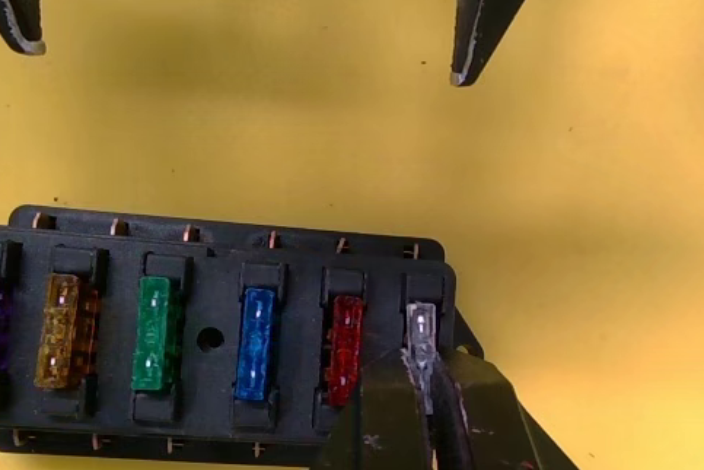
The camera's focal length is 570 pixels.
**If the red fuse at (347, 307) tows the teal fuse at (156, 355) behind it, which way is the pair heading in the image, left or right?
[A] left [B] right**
B

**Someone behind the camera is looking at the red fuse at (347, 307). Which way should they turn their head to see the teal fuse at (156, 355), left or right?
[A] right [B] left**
B

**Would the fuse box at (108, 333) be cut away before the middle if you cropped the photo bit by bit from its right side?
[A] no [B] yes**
A

